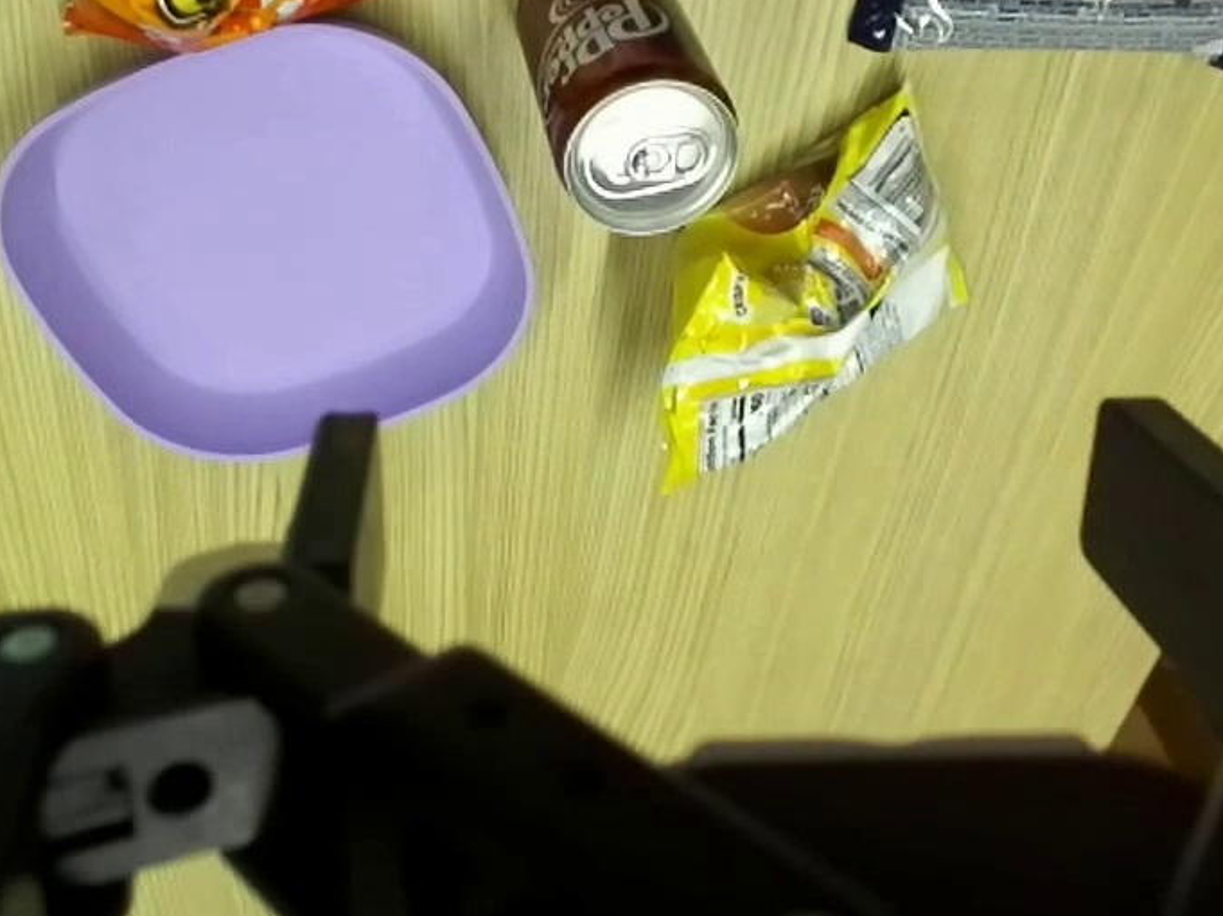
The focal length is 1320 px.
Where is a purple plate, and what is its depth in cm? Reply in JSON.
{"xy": [250, 211], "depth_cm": 51.2}
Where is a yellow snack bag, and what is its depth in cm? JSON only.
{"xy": [816, 264], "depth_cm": 50.8}
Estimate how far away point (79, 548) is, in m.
0.626
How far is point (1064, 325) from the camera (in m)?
0.582
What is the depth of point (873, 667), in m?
0.737
